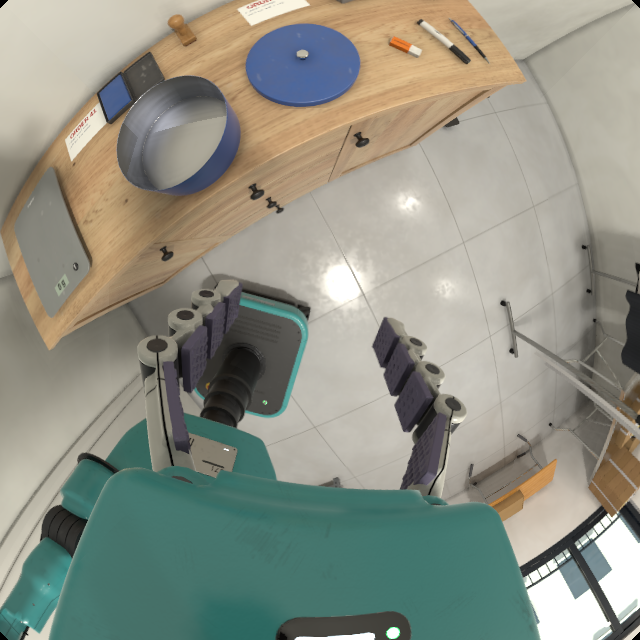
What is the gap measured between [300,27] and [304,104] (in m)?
0.19

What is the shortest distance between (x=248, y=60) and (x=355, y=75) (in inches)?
7.43

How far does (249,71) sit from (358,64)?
0.614ft

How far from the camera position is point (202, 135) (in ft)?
1.17

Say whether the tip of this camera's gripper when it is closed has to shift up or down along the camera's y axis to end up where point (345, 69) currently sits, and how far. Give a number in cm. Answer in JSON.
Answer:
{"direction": "up", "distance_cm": 42.8}

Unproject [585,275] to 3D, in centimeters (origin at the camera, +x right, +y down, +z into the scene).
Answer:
(198.3, -33.2, 129.4)

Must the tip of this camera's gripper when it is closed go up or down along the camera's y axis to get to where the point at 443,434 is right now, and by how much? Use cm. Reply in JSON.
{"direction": "down", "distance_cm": 3.6}

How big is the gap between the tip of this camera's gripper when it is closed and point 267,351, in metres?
0.99

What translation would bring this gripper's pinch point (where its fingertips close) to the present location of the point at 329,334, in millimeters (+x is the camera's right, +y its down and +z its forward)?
(53, 69, 1199)

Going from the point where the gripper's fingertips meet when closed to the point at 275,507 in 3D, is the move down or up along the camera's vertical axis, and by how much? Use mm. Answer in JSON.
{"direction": "down", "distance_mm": 28}

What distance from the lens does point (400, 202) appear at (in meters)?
1.15

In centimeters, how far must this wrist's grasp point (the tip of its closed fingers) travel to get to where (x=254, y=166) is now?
36.3

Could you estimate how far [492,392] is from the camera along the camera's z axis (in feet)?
5.06

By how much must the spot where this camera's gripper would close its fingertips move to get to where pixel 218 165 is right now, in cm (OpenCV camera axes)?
(-14.9, -23.8, 19.4)

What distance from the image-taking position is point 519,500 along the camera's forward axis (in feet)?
4.19

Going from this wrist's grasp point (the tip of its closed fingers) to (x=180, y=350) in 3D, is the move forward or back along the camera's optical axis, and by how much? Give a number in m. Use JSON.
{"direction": "back", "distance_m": 0.056}

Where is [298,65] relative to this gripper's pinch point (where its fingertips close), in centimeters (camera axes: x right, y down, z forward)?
(-3.1, -43.2, 16.0)

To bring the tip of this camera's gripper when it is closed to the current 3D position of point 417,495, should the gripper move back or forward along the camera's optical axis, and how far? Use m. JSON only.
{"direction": "back", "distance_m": 0.102}

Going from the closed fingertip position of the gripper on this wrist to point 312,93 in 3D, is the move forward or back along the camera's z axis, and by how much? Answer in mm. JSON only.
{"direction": "forward", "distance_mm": 182}

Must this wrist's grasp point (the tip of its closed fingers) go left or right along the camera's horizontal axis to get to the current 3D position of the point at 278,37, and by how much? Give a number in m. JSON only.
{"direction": "left", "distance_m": 0.068}
